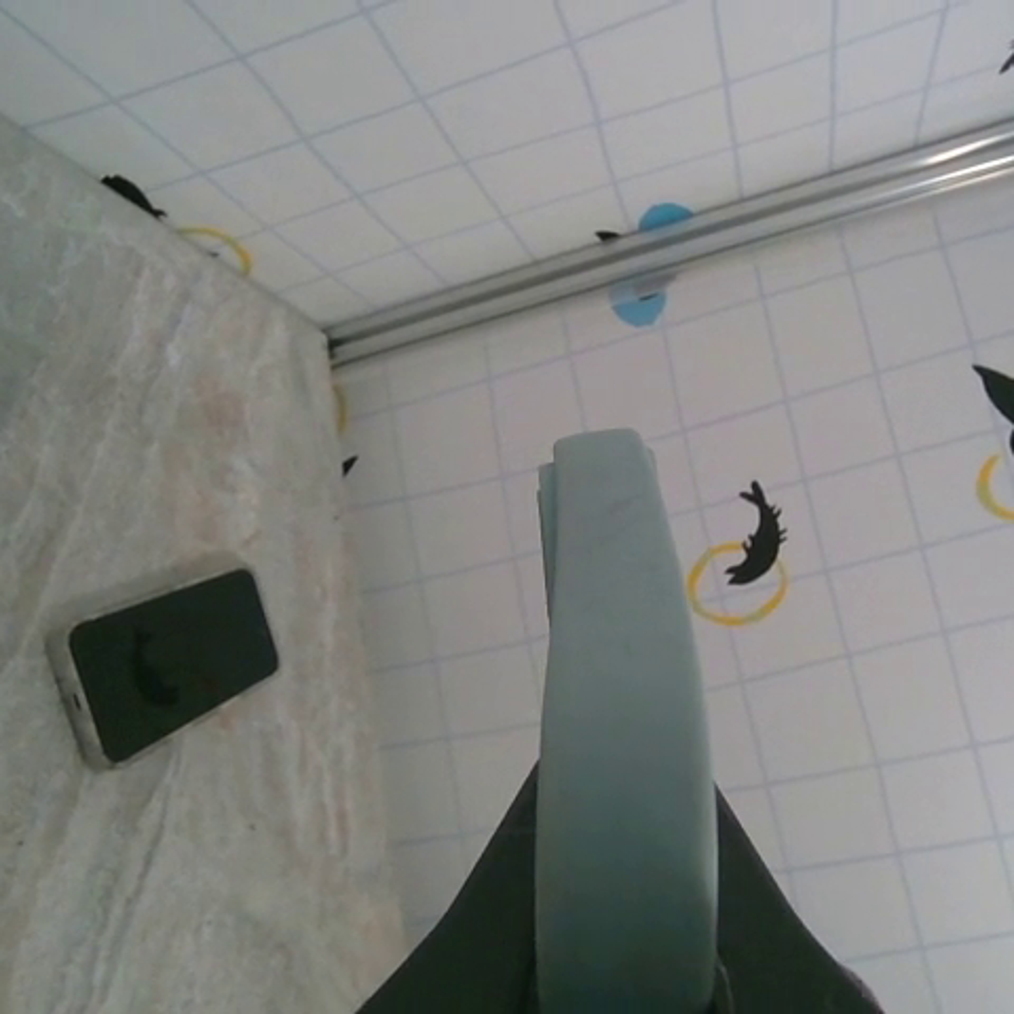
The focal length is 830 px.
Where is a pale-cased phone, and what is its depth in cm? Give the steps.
Location: (165, 658)
Opposite edges: (141, 587), (187, 725)
Size in the image = sqrt((187 - 141)^2 + (725 - 587)^2) = 145 px
True size ≈ 7.7 cm
Distance from the camera = focal length * true size / size in the image = 830 * 7.7 / 145 = 44.1 cm
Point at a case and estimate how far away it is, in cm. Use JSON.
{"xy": [613, 698], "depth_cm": 7.0}
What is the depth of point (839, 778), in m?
0.632
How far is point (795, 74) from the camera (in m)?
0.548
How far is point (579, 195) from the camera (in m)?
0.634
